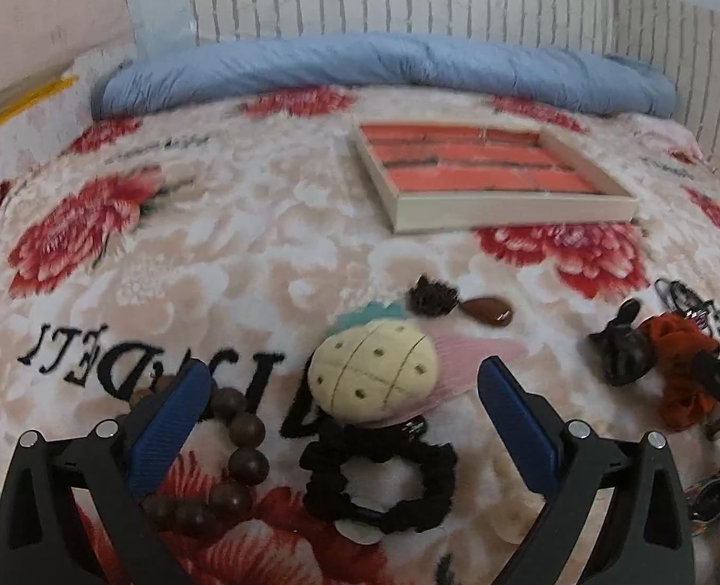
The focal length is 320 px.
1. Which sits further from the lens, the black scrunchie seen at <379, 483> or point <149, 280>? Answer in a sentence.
Between point <149, 280> and the black scrunchie seen at <379, 483>, the object deeper in the scene is point <149, 280>.
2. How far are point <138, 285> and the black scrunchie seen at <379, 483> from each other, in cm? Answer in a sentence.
Taking depth into account, point <138, 285> and the black scrunchie seen at <379, 483> are 22.7 cm apart.
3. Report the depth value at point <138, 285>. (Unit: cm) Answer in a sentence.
Looking through the camera, point <138, 285> is about 22.0 cm away.
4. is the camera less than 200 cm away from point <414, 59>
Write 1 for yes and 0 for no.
1
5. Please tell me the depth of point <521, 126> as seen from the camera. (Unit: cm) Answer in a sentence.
The camera sees point <521, 126> at a depth of 45.0 cm.
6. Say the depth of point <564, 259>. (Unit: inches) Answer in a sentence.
In camera coordinates, point <564, 259> has a depth of 10.0 in.
